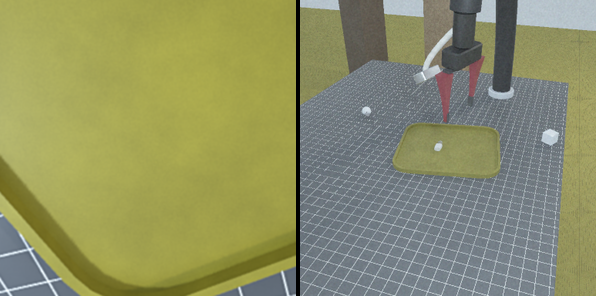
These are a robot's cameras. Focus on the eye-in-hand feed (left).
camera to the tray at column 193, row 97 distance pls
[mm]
205

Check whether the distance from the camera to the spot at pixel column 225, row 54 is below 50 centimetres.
yes

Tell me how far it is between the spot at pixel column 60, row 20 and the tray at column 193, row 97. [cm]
6

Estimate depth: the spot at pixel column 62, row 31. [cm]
19

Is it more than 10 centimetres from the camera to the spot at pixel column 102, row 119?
yes

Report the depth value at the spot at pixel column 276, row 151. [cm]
22

